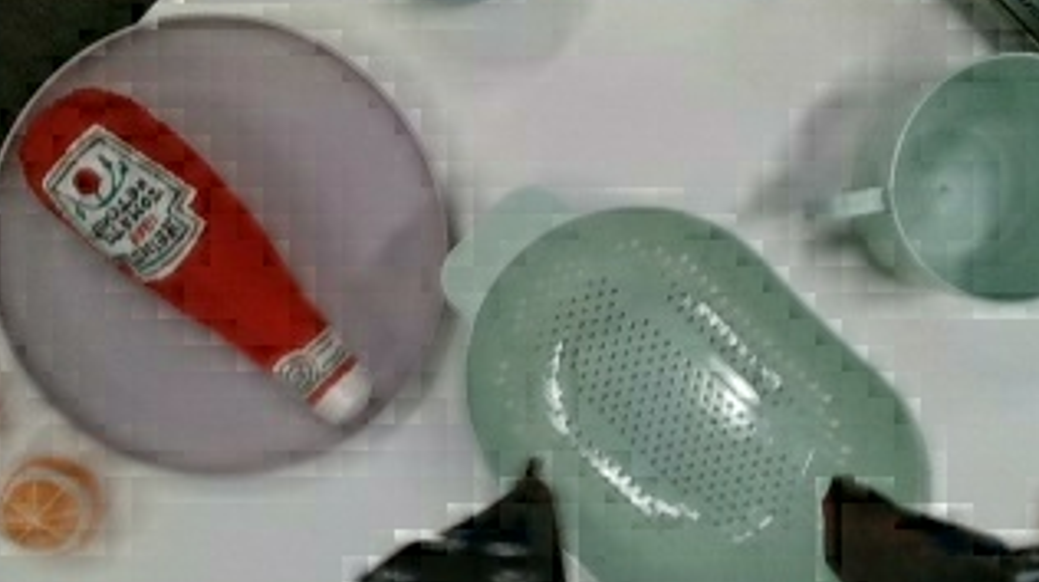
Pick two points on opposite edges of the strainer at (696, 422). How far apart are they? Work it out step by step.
Physical span ≈ 17.0 cm
Edge pixels: (576, 547), (807, 309)
Span in pixels = √((807 − 576)² + (547 − 309)²) = 332 px
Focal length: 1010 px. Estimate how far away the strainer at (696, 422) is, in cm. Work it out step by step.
Distance = focal length × physical span / span in pixels = 1010 × 17.0 / 332 = 51.7 cm
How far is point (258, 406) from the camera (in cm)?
56.8
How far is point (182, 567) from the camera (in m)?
0.573
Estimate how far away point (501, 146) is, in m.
0.583
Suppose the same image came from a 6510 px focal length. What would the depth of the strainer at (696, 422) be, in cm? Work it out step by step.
Distance = focal length × physical span / span in pixels = 6510 × 17.0 / 332 = 333.3 cm
